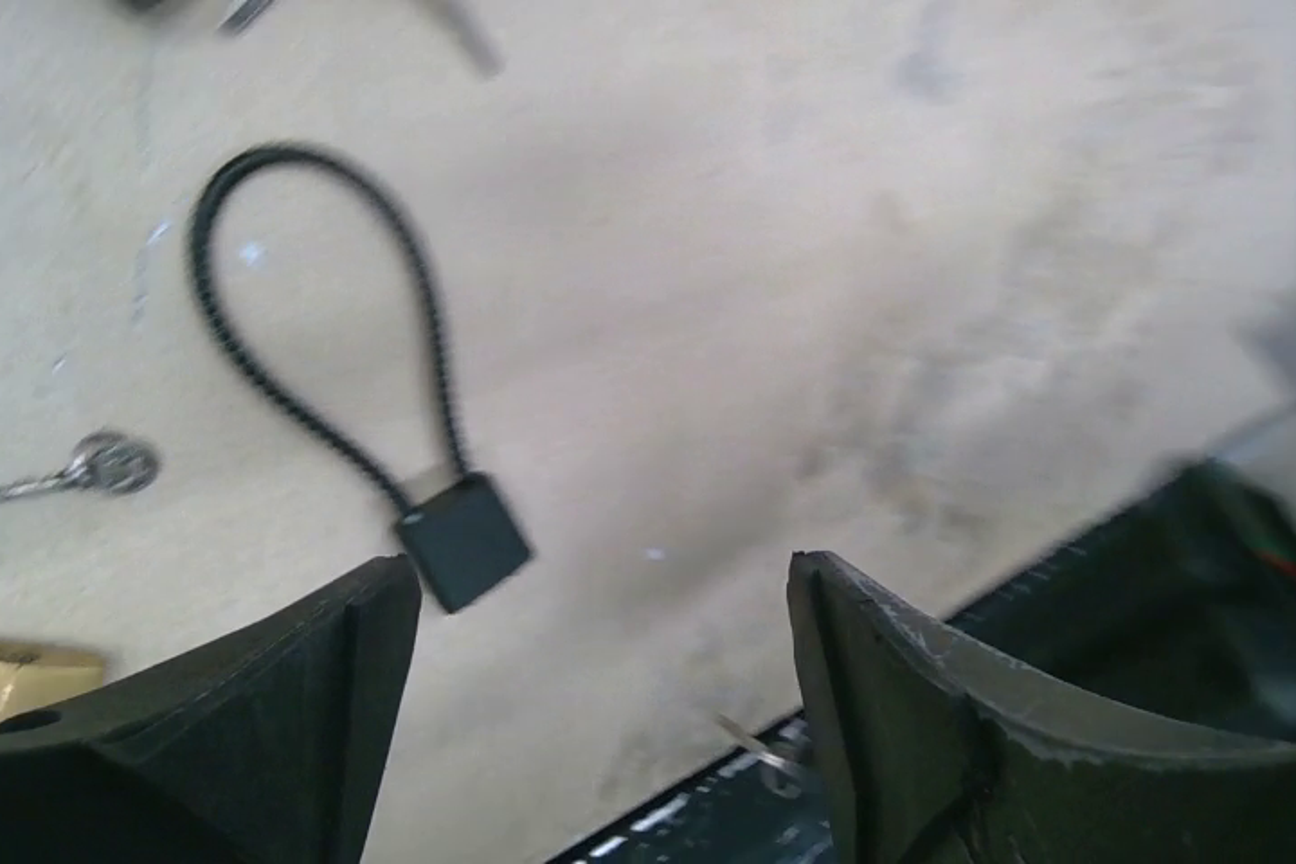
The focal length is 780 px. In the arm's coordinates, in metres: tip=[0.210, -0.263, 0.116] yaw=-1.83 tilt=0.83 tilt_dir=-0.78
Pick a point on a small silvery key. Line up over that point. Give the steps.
Small silvery key: at (112, 463)
Going straight down, the gripper lands at: (464, 482)
Gap right in the picture ≈ -0.090 m
Gap up in the picture ≈ 0.010 m
Picture right, in the arm's axes = (cos(yaw), sin(yaw)) = (cos(-1.83), sin(-1.83)) = (-0.256, -0.967)
Picture up, in the arm's axes = (-sin(yaw), cos(yaw)) = (0.967, -0.256)
Move = gap right * picture right + gap up * picture up = -0.090 * (-0.256, -0.967) + 0.010 * (0.967, -0.256) = (0.033, 0.084) m
New position = tip + move = (0.210, -0.263) + (0.033, 0.084) = (0.243, -0.179) m
Length of the move = sqrt(0.033^2 + 0.084^2) = 0.090 m
Lined up already (within 0.02 m)? 0.090 >= 0.02, so no
